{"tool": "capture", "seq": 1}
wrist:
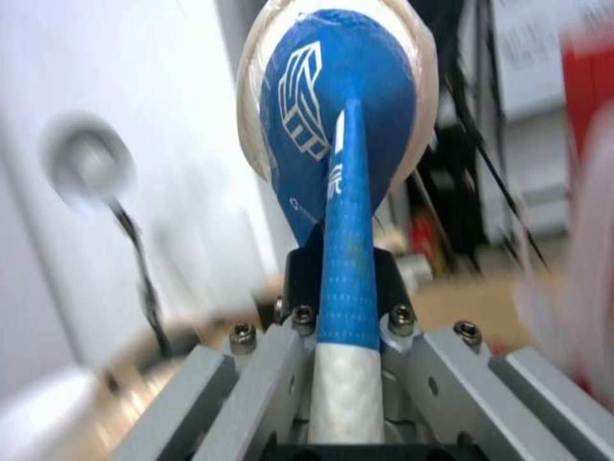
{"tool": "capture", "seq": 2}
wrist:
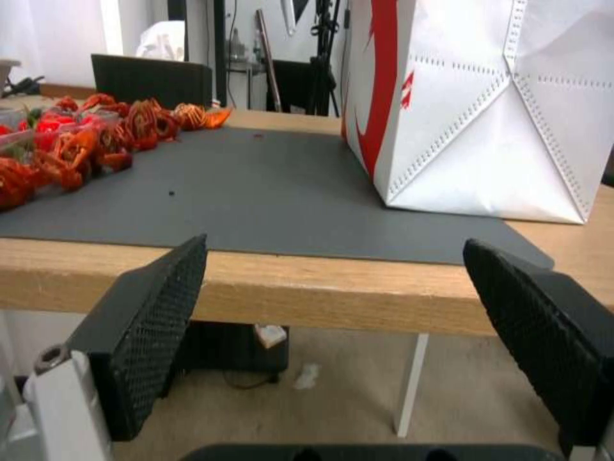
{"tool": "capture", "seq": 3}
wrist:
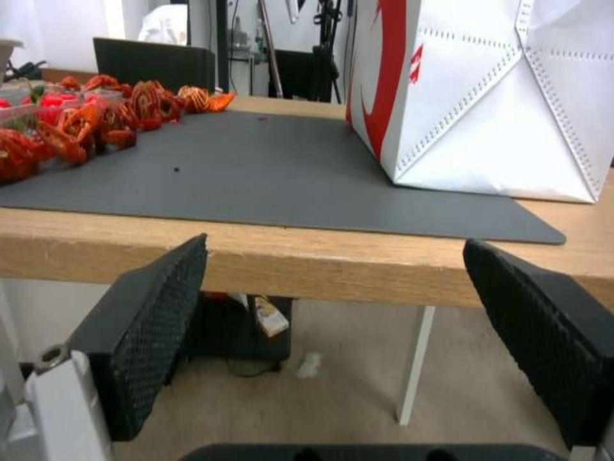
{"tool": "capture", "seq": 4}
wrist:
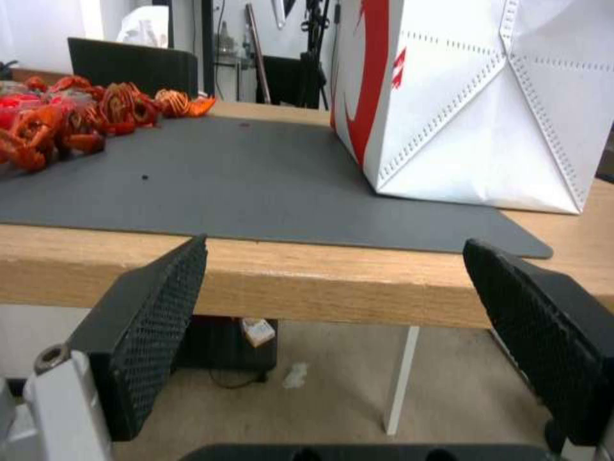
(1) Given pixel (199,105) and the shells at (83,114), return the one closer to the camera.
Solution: the shells at (83,114)
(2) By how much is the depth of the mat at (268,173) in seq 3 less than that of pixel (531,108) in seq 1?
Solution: 164.3 cm
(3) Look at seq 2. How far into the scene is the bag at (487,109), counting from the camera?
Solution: about 26.9 cm
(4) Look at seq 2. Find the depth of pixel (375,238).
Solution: about 24.3 cm
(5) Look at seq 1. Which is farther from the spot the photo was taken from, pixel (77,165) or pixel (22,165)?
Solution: pixel (22,165)
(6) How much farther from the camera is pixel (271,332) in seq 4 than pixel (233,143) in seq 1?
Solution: 48.6 cm
